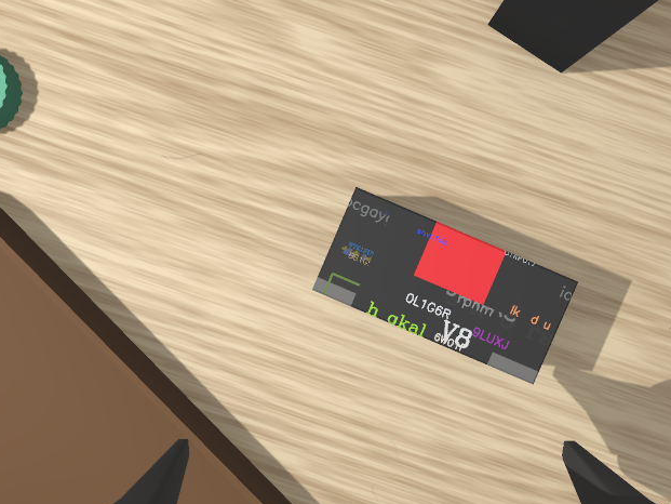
Tell me how far into the scene the box at (444, 286) sits, measured from the camera. In cm, please. Just the number.
Answer: 24.7
Along the viewing direction, how far away is the point at (5, 128) (cm)? Just the number.
Answer: 30.0
i need the depth for the point at (435, 361)
In cm, please. Just the number.
Answer: 30.0
Depth reading at the point at (303, 306) (cm)? Just the number.
Answer: 30.0
I need the actual distance from the box at (444, 286) to the point at (171, 268), not the on-screen one. In cm, please. Just the number.
Answer: 13.1
How far does the camera sit from the point at (539, 22) (cm)? Just the number.
Answer: 26.2
Distance between the point at (347, 430) and the point at (5, 128) please
In cm, please. Just the number.
Answer: 21.4
